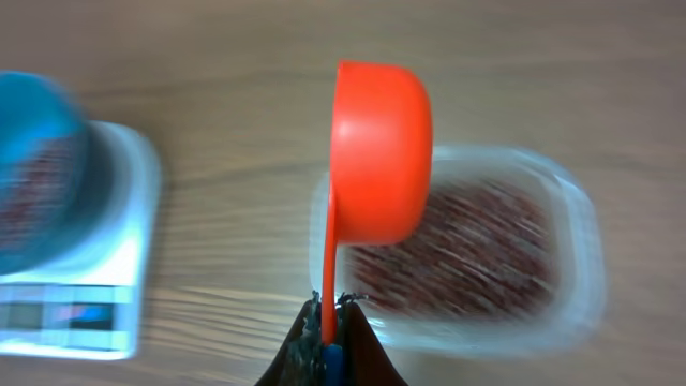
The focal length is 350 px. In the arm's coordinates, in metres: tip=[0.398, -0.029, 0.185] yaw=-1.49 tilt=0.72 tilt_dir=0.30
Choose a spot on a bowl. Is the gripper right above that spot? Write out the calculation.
Bowl: pixel (458, 337)
Going straight down, the gripper lands at: (386, 300)
Offset right in the image ~ 0.052 m
Offset up in the image ~ -0.025 m
Image right, in the arm's axes = (cos(yaw), sin(yaw)) = (cos(-1.49), sin(-1.49)) = (0.081, -0.997)
Image up, in the arm's axes = (-sin(yaw), cos(yaw)) = (0.997, 0.081)
Move = offset right * image right + offset up * image up = 0.052 * (0.081, -0.997) + (-0.025) * (0.997, 0.081) = (-0.021, -0.054) m
New position = tip + move = (0.398, -0.029) + (-0.021, -0.054) = (0.377, -0.083) m
Distance to move = sqrt((-0.021)**2 + (-0.054)**2) = 0.058 m
Lined up (within 0.02 m)? 0.058 >= 0.02, so no
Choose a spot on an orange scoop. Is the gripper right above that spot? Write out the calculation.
Orange scoop: pixel (382, 144)
Going straight down, the gripper lands at: (386, 300)
Offset right in the image ~ 0.013 m
Offset up in the image ~ 0.046 m
Image right, in the arm's axes = (cos(yaw), sin(yaw)) = (cos(-1.49), sin(-1.49)) = (0.081, -0.997)
Image up, in the arm's axes = (-sin(yaw), cos(yaw)) = (0.997, 0.081)
Move = offset right * image right + offset up * image up = 0.013 * (0.081, -0.997) + 0.046 * (0.997, 0.081) = (0.047, -0.009) m
New position = tip + move = (0.398, -0.029) + (0.047, -0.009) = (0.445, -0.038) m
Distance to move = sqrt(0.047**2 + (-0.009)**2) = 0.048 m
Lined up (within 0.02 m)? 0.048 >= 0.02, so no
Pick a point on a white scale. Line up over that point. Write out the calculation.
White scale: pixel (72, 298)
Going straight down, the gripper lands at: (386, 300)
Offset right in the image ~ -0.281 m
Offset up in the image ~ -0.002 m
Image right, in the arm's axes = (cos(yaw), sin(yaw)) = (cos(-1.49), sin(-1.49)) = (0.081, -0.997)
Image up, in the arm's axes = (-sin(yaw), cos(yaw)) = (0.997, 0.081)
Move = offset right * image right + offset up * image up = -0.281 * (0.081, -0.997) + (-0.002) * (0.997, 0.081) = (-0.025, 0.280) m
New position = tip + move = (0.398, -0.029) + (-0.025, 0.280) = (0.373, 0.251) m
Distance to move = sqrt((-0.025)**2 + 0.280**2) = 0.281 m
Lined up already (within 0.02 m)? 0.281 >= 0.02, so no
